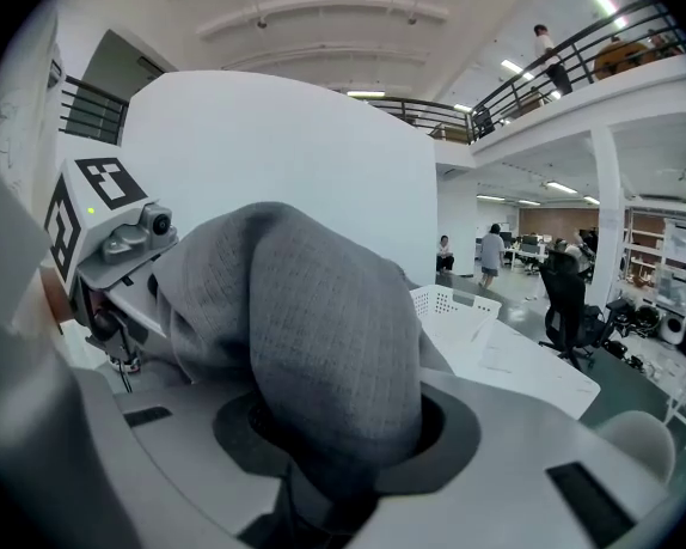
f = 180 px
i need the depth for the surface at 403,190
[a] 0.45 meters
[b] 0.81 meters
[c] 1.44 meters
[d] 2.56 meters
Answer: [c]
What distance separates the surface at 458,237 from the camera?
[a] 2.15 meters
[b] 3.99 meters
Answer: [b]
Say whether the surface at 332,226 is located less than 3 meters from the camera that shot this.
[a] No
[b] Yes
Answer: [b]
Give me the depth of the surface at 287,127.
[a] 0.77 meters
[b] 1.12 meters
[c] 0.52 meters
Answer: [b]
